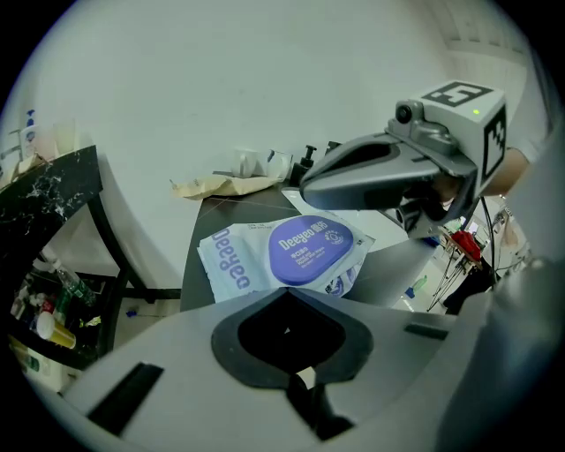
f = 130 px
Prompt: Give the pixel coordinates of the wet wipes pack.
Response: column 222, row 269

